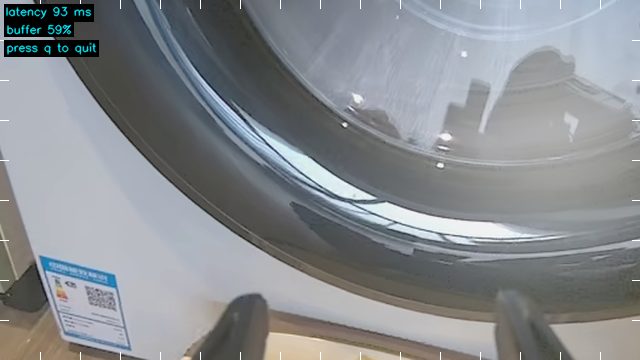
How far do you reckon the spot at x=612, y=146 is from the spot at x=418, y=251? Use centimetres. 12.4cm.
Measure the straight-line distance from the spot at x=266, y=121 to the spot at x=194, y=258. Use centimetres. 15.7cm.
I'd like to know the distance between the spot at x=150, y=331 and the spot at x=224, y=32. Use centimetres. 31.0cm.
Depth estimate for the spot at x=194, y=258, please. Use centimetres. 45.5cm.
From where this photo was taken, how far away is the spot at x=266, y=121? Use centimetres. 34.5cm.
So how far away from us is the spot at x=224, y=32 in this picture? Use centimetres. 33.0cm.
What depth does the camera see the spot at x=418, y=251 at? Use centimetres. 34.9cm.
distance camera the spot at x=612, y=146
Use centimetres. 30.6cm.
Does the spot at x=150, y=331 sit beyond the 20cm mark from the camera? Yes.
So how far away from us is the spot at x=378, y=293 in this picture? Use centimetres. 36.7cm.
